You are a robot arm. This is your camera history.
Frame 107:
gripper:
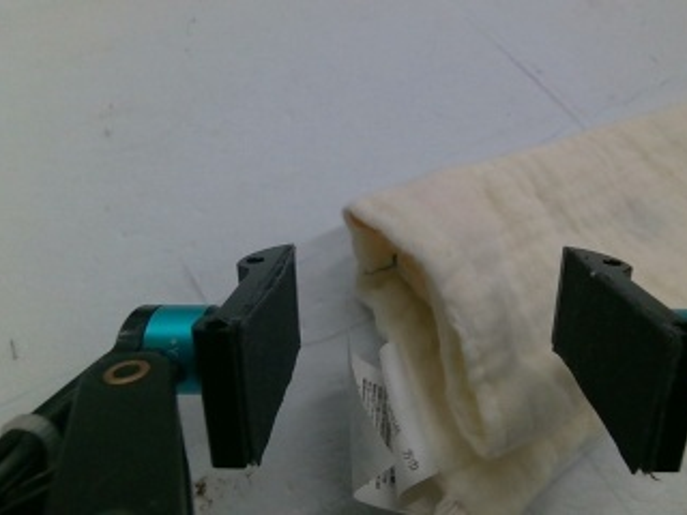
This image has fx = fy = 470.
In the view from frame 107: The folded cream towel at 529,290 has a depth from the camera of 9.5 centimeters.
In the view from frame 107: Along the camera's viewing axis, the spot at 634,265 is 10.8 centimeters out.
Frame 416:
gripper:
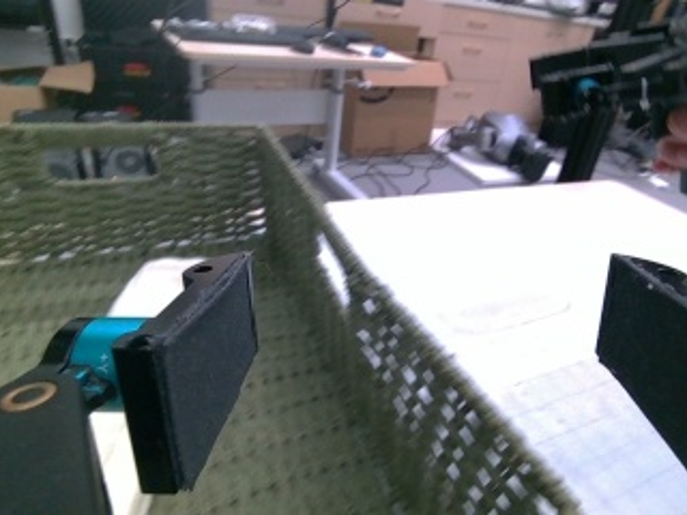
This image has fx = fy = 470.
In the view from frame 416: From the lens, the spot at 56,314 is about 35.8 centimeters away.
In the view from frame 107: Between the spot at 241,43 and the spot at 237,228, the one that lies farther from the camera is the spot at 241,43.
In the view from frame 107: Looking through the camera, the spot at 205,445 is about 9.7 centimeters away.
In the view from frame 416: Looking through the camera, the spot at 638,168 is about 308.2 centimeters away.
